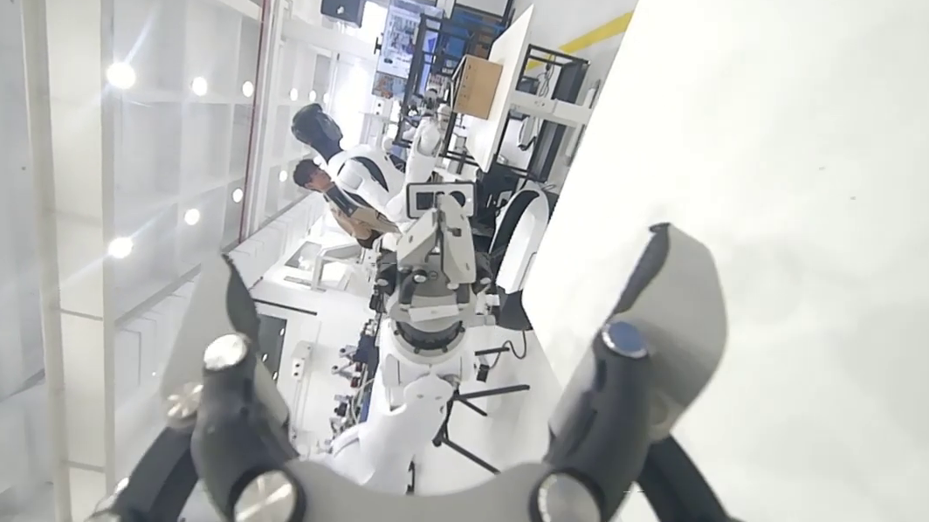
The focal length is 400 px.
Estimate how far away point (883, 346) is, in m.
0.182
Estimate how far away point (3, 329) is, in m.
2.984
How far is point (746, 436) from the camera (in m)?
0.235
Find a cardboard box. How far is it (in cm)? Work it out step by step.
Pixel: (477, 75)
Endpoints: (466, 113), (481, 58)
Size in pixels = √((481 - 466)² + (113 - 58)²) = 57 px
Actual size ≈ 21.9 cm
Distance from the camera = focal length · actual size / size in pixels = 400 · 21.9 / 57 = 153.7 cm
